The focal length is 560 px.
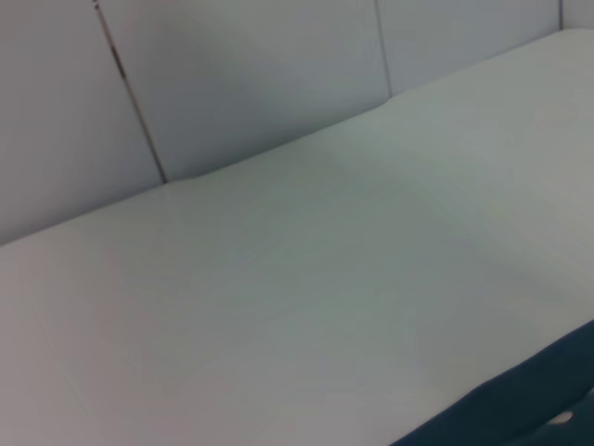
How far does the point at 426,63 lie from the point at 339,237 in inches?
18.71

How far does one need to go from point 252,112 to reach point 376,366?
0.521 metres

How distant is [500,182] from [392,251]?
6.24 inches

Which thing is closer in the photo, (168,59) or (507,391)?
(507,391)

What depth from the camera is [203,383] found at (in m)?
0.443

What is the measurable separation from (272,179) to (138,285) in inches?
9.68

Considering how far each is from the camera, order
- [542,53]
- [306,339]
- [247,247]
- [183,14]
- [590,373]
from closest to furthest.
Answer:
1. [590,373]
2. [306,339]
3. [247,247]
4. [183,14]
5. [542,53]

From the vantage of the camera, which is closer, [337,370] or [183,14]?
[337,370]

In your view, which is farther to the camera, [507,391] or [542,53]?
[542,53]

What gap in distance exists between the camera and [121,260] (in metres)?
0.660

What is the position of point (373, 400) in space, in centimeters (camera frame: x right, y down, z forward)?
(5.7, 11.9, 38.8)

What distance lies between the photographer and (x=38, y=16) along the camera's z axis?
2.295 feet

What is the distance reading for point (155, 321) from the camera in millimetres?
532

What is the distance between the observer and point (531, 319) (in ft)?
1.380

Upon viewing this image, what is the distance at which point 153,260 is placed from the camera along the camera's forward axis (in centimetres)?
64.1

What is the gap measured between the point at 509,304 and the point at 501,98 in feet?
1.546

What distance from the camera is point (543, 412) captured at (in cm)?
34.8

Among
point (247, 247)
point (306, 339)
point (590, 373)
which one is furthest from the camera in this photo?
point (247, 247)

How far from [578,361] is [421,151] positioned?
0.395 m

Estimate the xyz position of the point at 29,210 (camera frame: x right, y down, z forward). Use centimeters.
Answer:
(-35.9, -2.2, 78.5)

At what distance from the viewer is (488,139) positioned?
0.708m

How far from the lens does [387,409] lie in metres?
0.378

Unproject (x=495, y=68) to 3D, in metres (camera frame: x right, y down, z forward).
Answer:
(0.335, -0.259, 0.934)
